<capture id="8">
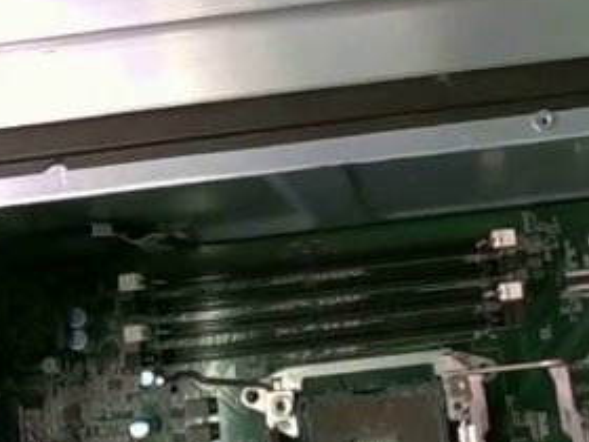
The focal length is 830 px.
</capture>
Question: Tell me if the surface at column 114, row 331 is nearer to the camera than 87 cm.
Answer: yes

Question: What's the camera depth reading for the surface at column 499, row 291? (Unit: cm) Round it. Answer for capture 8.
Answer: 31 cm

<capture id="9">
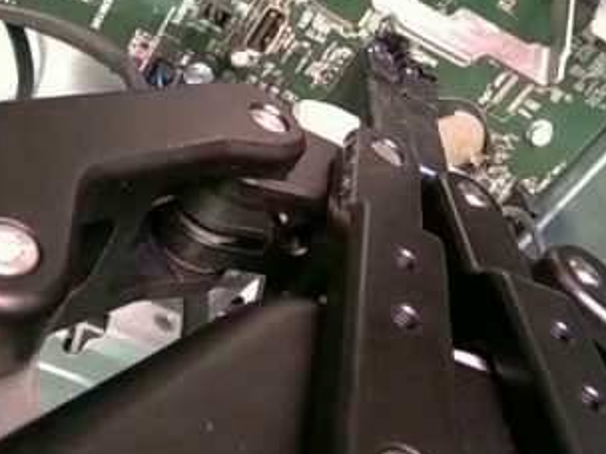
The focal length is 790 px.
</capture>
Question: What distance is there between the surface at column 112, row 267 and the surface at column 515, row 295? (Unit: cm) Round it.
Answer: 5 cm

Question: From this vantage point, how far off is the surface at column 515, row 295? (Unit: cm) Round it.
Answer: 10 cm

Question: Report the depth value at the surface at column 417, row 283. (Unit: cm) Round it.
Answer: 9 cm

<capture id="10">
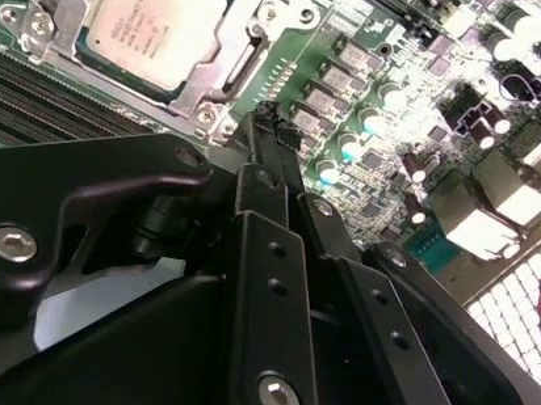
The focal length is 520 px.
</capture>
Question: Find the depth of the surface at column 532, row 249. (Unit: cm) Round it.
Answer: 21 cm

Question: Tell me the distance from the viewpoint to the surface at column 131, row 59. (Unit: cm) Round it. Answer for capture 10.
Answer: 18 cm

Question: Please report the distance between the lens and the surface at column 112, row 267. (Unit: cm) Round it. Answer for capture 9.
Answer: 10 cm

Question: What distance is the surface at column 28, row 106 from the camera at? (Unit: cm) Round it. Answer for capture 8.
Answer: 40 cm

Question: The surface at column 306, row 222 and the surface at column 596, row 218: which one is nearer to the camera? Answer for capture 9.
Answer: the surface at column 306, row 222

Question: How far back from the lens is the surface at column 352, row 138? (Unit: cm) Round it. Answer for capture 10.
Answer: 21 cm

